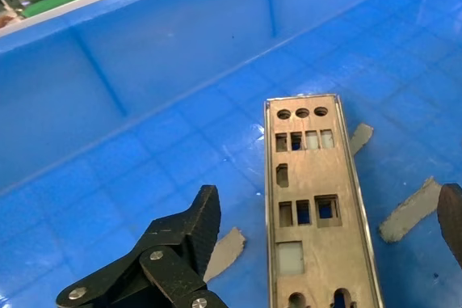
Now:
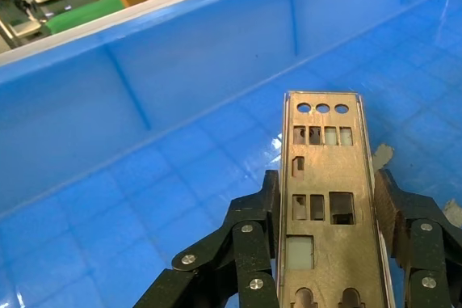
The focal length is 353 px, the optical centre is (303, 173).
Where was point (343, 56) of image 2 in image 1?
[322, 37]
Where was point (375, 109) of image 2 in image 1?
[355, 89]
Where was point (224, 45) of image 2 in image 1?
[198, 27]
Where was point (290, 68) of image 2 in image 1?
[268, 50]
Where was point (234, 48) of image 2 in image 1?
[209, 29]
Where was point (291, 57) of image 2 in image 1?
[269, 39]
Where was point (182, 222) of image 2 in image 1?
[160, 208]
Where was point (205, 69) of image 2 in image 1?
[180, 52]
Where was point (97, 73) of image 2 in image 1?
[65, 57]
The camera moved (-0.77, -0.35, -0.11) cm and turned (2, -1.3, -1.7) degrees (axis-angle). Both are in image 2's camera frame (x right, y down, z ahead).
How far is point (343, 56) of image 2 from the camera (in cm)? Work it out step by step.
In image 1: (322, 37)
Lens distortion: small
Corrected for the turn = (322, 37) rotated by (-2, 1.3, 1.7) degrees = (334, 51)
Disparity in x = 334 − 343 = -9 px, too small to triangulate
Estimated depth ≈ 28.7 cm
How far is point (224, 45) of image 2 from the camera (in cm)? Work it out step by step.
In image 1: (198, 27)
Lens distortion: small
Corrected for the turn = (198, 27) rotated by (-2, 1.3, 1.7) degrees = (212, 39)
Disparity in x = 212 − 224 = -12 px
Pixels from centre = 212 − 303 = -91 px
Depth = (focal length × move right − pixels from centre × move ahead) / disparity = (353 × (-0.77) − (-91) × (-0.11)) / (-12) = (-271.81 − 10.01) / (-12) = -281.82 / (-12) = 23.5 cm
